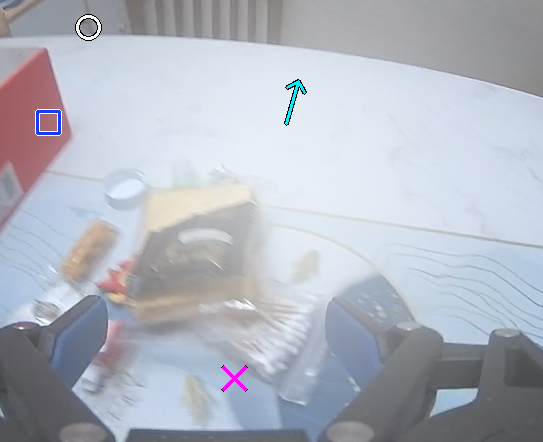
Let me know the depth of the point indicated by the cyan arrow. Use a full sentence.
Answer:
The estimated depth of the point indicated by the cyan arrow from the camera is 52.5 cm.
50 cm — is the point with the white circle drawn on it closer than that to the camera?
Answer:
No.
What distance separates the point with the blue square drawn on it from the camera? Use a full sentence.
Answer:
From where the picture was taken, the point with the blue square drawn on it is about 39.6 cm away.
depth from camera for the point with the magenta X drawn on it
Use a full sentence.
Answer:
Looking through the camera, the point with the magenta X drawn on it is about 27.6 cm away.
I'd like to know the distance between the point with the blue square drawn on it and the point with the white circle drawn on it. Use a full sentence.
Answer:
The straight-line distance between the point with the blue square drawn on it and the point with the white circle drawn on it is 70.3 cm.
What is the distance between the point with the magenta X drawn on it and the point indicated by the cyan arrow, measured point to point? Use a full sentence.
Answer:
A straight line from the point with the magenta X drawn on it to the point indicated by the cyan arrow would be 36.8 cm long.
